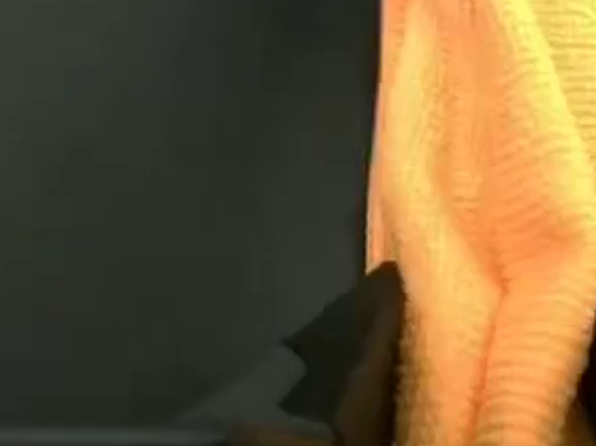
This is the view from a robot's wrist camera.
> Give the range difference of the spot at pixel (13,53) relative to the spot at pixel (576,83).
about 3.0 centimetres
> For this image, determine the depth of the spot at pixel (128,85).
about 13.0 centimetres
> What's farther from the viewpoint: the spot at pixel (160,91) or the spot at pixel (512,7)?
the spot at pixel (160,91)
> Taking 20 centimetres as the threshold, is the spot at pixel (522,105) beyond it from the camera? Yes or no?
no
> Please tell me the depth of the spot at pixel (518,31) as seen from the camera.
about 9.6 centimetres
